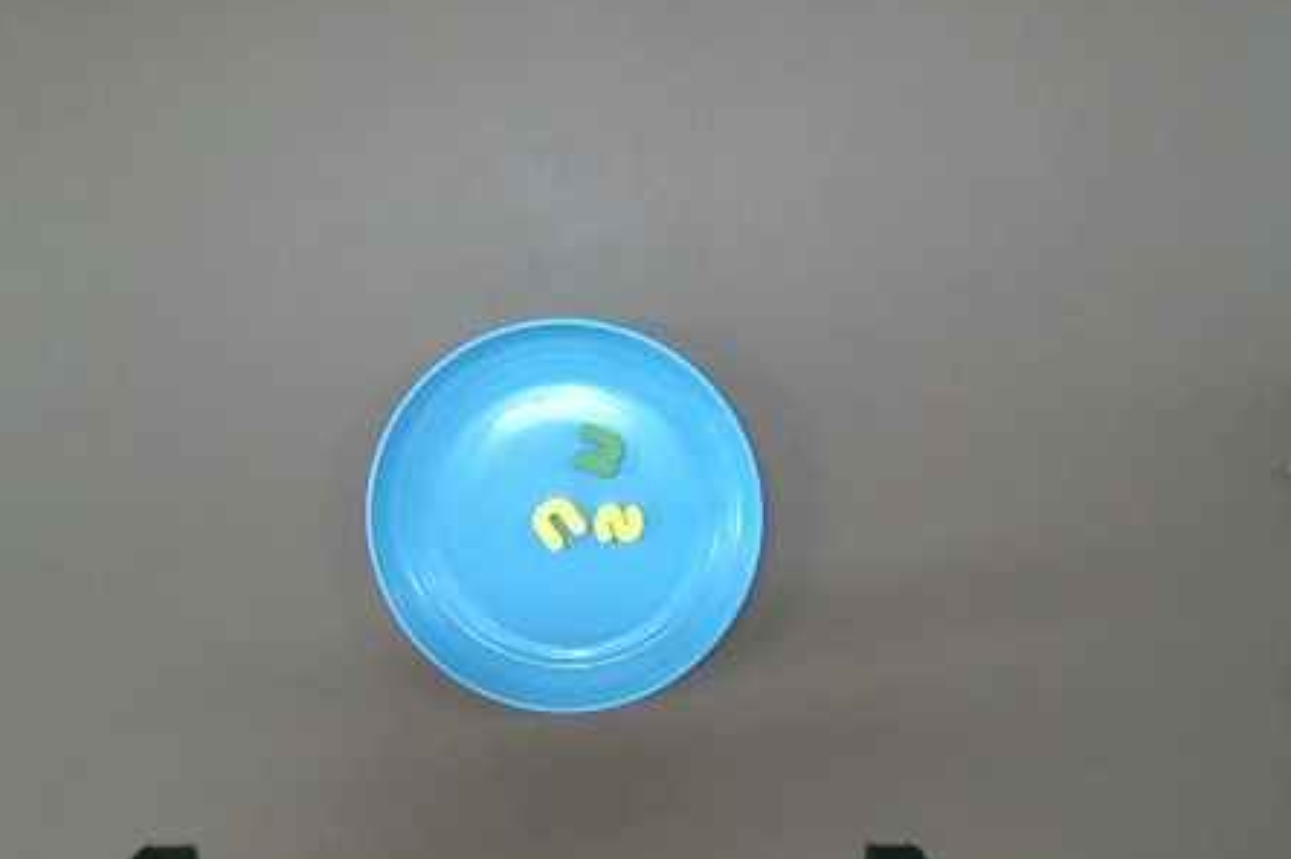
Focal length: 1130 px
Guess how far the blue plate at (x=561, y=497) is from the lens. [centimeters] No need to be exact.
Roughly 58 centimeters

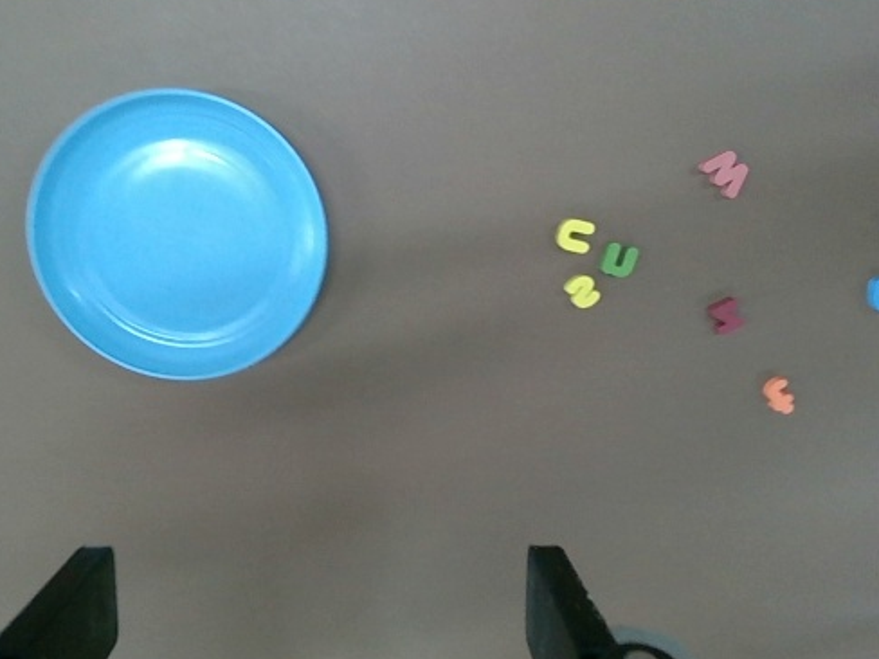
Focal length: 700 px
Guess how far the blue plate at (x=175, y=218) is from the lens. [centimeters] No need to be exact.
Roughly 49 centimeters

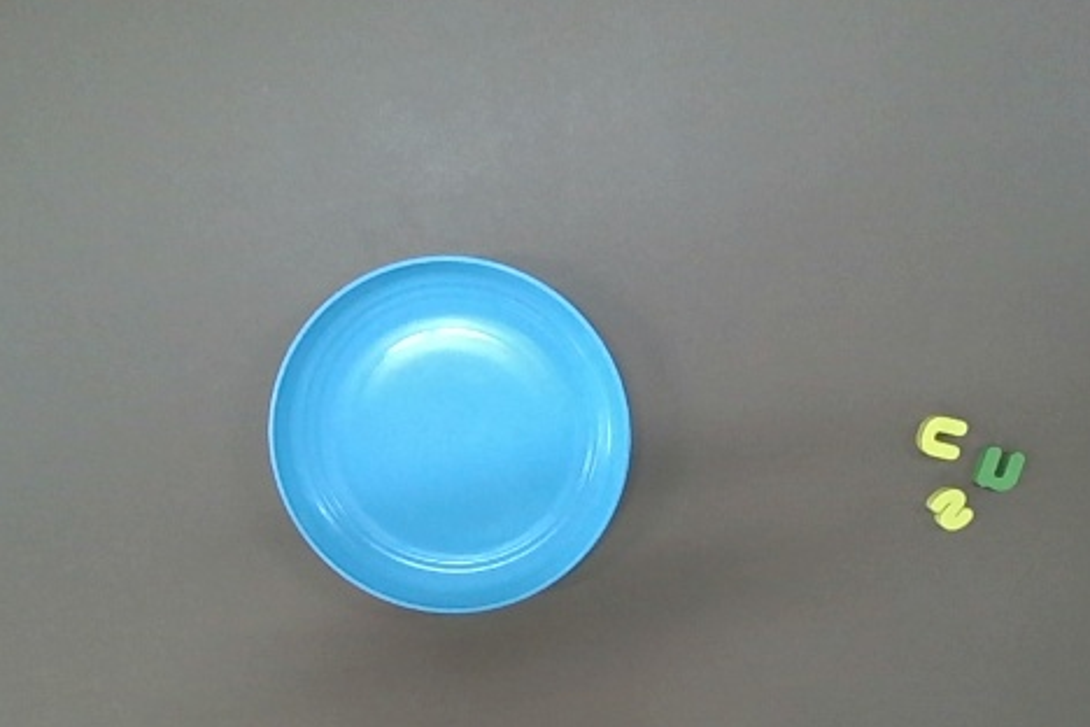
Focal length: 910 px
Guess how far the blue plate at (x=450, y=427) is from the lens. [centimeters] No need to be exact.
Roughly 51 centimeters

